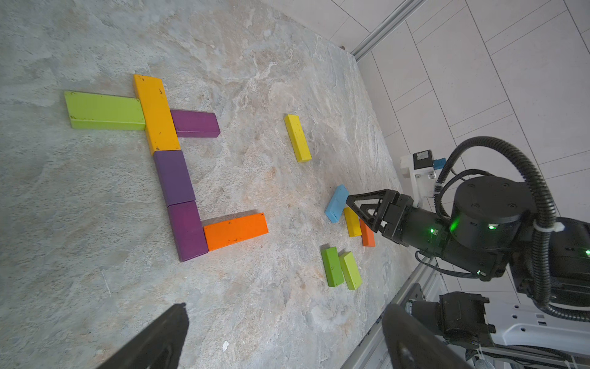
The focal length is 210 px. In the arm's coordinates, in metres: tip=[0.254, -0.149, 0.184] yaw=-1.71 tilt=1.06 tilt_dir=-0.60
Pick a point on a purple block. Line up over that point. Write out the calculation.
Purple block: pixel (191, 247)
Going straight down, the gripper lands at: (186, 302)
Error right in the image ≈ -0.008 m, after correcting for the viewing angle (in raw pixels, the point is right of the landing spot)
Error up in the image ≈ 0.049 m
Image right, in the arm's axes = (cos(yaw), sin(yaw)) = (cos(-1.71), sin(-1.71)) = (-0.139, -0.990)
Image up, in the arm's axes = (-sin(yaw), cos(yaw)) = (0.990, -0.139)
Move = error right * image right + error up * image up = -0.008 * (-0.139, -0.990) + 0.049 * (0.990, -0.139) = (0.050, 0.001) m
Target = tip + move = (0.254, -0.149) + (0.050, 0.001) = (0.304, -0.148) m
Distance to move = sqrt(0.050^2 + 0.001^2) = 0.050 m
Lined up before moving (within 0.02 m)? 0.050 >= 0.02, so no
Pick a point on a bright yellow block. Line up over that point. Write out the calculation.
Bright yellow block: pixel (353, 222)
Going straight down, the gripper lands at: (186, 302)
Error right in the image ≈ 0.299 m
Error up in the image ≈ 0.135 m
Image right, in the arm's axes = (cos(yaw), sin(yaw)) = (cos(-1.71), sin(-1.71)) = (-0.139, -0.990)
Image up, in the arm's axes = (-sin(yaw), cos(yaw)) = (0.990, -0.139)
Move = error right * image right + error up * image up = 0.299 * (-0.139, -0.990) + 0.135 * (0.990, -0.139) = (0.092, -0.315) m
Target = tip + move = (0.254, -0.149) + (0.092, -0.315) = (0.346, -0.464) m
Distance to move = sqrt(0.092^2 + (-0.315)^2) = 0.328 m
Lined up before moving (within 0.02 m)? 0.328 >= 0.02, so no
